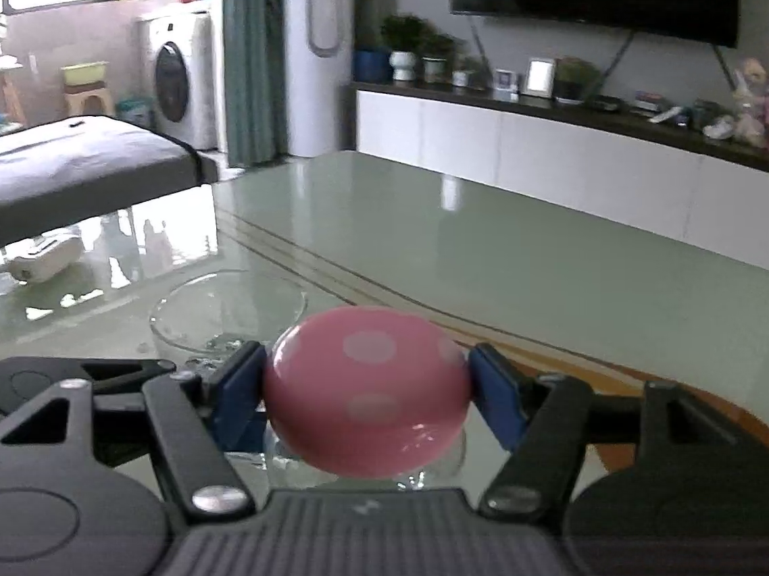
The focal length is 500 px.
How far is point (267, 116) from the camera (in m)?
2.670
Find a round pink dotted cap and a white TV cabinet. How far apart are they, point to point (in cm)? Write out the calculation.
Round pink dotted cap: at (367, 389), depth ~ 11.4 cm
White TV cabinet: at (567, 156), depth ~ 165.6 cm
Difference across the image ~ 78.1 cm
Depth difference = 165.6 - 11.4 = 154.2 cm
Distance = sqrt(difference across the image**2 + depth difference**2) = sqrt(78.1**2 + 154.2**2) = 172.9 cm
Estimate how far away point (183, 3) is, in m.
2.831
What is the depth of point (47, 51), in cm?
255.1
